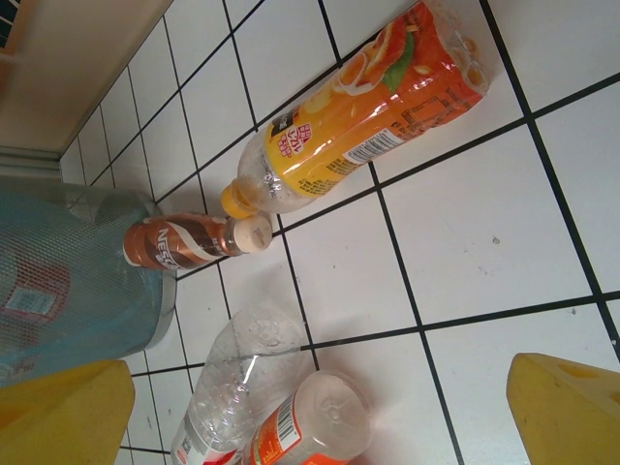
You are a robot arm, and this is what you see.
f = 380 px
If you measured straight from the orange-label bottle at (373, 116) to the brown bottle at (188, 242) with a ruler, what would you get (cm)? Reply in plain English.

As the crow flies, the orange-label bottle at (373, 116) to the brown bottle at (188, 242) is 21.1 cm.

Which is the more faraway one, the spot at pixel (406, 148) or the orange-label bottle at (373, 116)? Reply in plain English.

Of the spot at pixel (406, 148) and the orange-label bottle at (373, 116), the one with the larger depth is the spot at pixel (406, 148).

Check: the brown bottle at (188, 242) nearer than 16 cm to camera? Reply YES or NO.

NO

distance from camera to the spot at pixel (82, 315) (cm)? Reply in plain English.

The spot at pixel (82, 315) lies at roughly 38.8 cm from the camera.

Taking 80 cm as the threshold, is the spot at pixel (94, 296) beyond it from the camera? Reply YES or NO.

NO

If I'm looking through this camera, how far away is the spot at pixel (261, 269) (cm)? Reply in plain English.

Relative to the camera, the spot at pixel (261, 269) sits at a depth of 35.1 cm.

